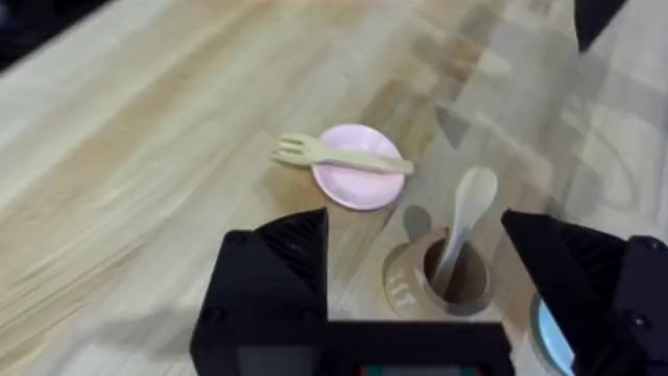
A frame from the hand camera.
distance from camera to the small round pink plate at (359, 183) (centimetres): 31.8
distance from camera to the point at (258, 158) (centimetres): 31.4
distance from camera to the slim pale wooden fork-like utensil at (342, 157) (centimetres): 31.0
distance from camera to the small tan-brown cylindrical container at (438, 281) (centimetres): 24.8
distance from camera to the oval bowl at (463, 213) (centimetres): 23.7
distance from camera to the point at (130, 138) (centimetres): 29.9
